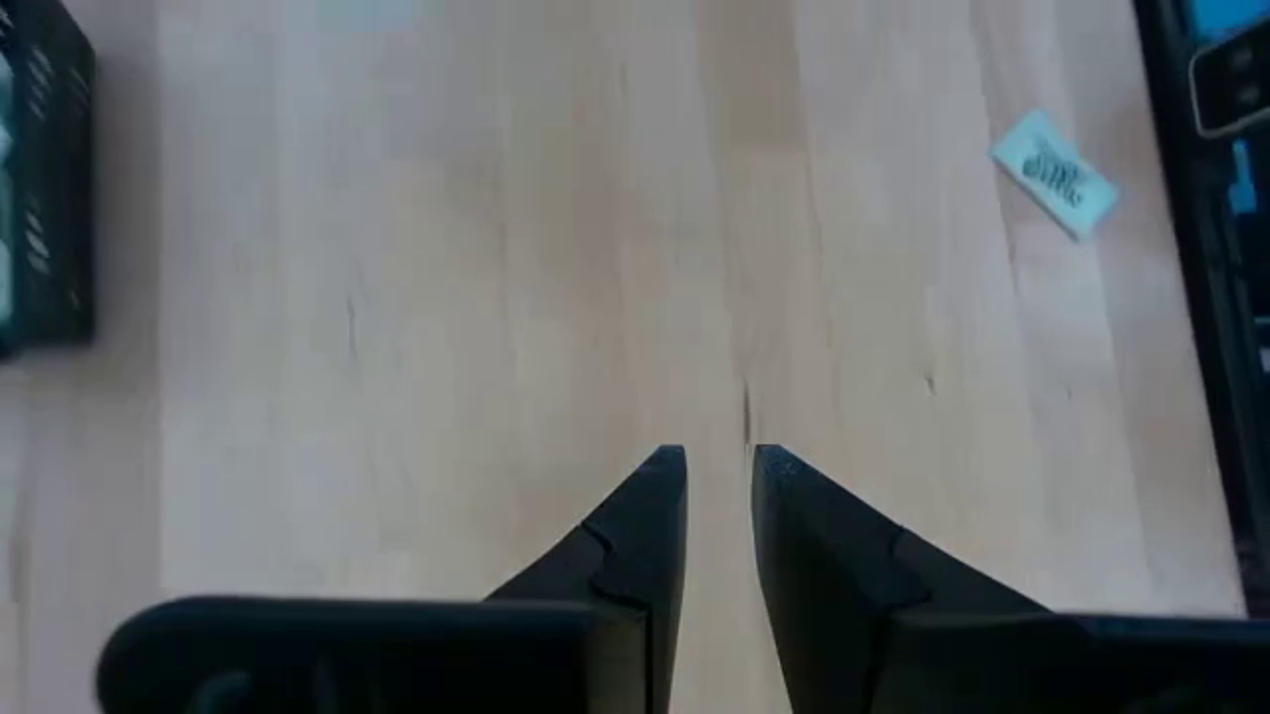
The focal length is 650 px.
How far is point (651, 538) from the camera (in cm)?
7.1
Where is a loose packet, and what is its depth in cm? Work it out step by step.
Position in the image: (1050, 173)
Opposite edges: (1010, 126), (1102, 219)
Size in pixels = √((1102 - 1010)² + (219 - 126)²) = 131 px
Actual size ≈ 6.4 cm
Depth = focal length × actual size / size in pixels = 650 × 6.4 / 131 = 31.8 cm
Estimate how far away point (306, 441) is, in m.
0.257
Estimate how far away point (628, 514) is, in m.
0.077
